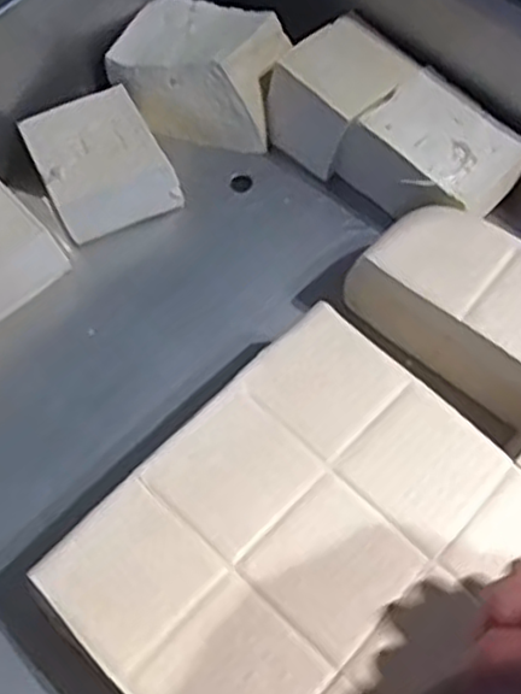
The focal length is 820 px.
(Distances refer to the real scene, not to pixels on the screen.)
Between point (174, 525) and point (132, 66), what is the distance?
0.388 m

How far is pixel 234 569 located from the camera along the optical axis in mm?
477

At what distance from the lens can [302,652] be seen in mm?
453

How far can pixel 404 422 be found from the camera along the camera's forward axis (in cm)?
51.5

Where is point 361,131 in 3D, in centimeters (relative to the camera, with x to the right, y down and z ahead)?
(7.7, -16.4, 62.7)

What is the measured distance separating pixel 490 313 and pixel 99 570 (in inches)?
11.53

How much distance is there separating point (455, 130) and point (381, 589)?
35.5cm

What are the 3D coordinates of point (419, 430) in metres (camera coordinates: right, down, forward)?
(0.100, 0.053, 0.511)

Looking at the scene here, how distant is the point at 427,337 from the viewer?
0.591 m

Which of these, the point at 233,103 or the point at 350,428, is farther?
the point at 233,103

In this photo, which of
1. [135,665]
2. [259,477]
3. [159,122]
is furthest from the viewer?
[159,122]

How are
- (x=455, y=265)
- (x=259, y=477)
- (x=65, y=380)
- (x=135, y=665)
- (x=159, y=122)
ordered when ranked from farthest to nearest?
(x=159, y=122) > (x=65, y=380) > (x=455, y=265) > (x=259, y=477) > (x=135, y=665)

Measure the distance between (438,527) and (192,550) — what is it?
0.146 m

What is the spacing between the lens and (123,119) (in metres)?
0.662

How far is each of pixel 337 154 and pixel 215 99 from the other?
10.9 cm

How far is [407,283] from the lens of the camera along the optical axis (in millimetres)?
561

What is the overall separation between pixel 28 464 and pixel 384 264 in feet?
0.955

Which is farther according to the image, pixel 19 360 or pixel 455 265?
pixel 19 360

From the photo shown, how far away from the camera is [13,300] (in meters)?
0.627

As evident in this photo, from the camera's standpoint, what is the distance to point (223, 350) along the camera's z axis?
0.641m

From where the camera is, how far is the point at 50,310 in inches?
25.71

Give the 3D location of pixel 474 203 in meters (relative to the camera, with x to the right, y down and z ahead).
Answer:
(0.159, -0.107, 0.603)

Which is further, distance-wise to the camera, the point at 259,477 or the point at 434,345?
the point at 434,345
